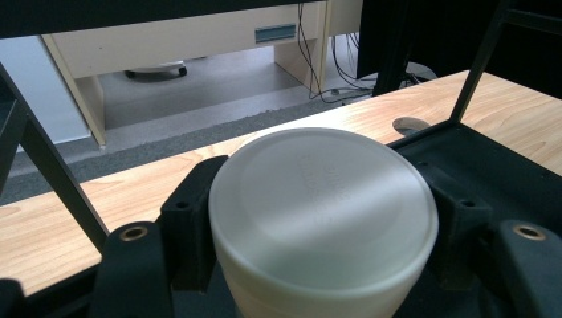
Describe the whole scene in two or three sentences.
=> A pale, round-topped container sits between the black jaws of a gripper, close to the camera. Behind it are a black frame and a light wood-grain surface. Farther back are a pale desk, some loose cables and a grey floor.
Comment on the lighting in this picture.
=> Soft indoor light, with a dim foreground
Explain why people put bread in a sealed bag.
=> A sealed bag slows the bread from drying out.
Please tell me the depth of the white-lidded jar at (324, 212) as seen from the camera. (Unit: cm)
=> 7.0 centimetres
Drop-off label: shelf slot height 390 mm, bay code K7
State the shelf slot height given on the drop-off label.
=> 390 mm
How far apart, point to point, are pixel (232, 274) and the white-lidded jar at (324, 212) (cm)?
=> 2.6 centimetres
